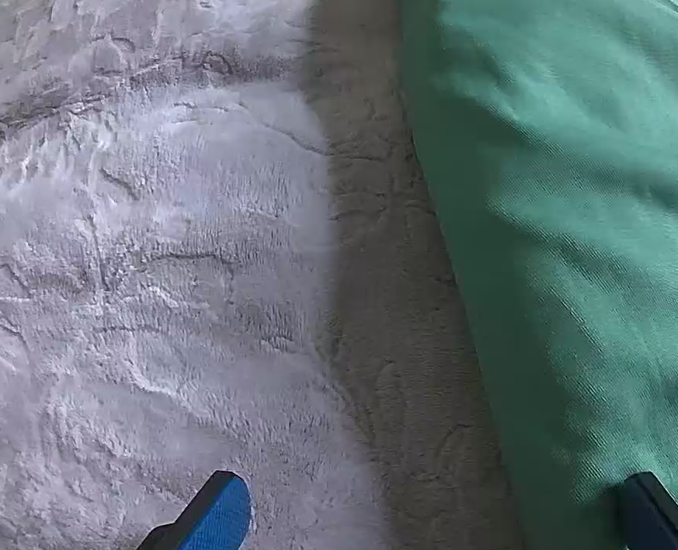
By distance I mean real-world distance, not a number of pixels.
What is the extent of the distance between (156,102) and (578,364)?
207 millimetres

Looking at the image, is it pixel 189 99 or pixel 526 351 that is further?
pixel 189 99

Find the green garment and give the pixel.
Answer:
[645, 216]

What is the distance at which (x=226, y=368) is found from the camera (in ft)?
0.53

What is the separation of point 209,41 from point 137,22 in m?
0.05

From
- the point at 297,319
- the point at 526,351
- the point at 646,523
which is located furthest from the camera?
the point at 297,319

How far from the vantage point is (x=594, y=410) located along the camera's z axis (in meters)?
0.10

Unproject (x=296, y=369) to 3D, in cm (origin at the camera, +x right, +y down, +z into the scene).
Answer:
(-1.5, 3.2, 16.0)

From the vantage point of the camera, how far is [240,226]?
7.00 inches

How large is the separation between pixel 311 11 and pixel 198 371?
0.590 ft

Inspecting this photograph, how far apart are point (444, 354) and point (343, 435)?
44 mm

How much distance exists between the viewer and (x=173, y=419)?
158 mm

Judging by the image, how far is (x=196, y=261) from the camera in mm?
175

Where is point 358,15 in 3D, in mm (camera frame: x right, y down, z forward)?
(4, -131, 217)

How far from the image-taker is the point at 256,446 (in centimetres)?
15.3

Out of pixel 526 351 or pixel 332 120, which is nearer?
pixel 526 351

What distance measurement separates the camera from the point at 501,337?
0.398 feet

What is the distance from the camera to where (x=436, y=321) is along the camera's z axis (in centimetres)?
16.2
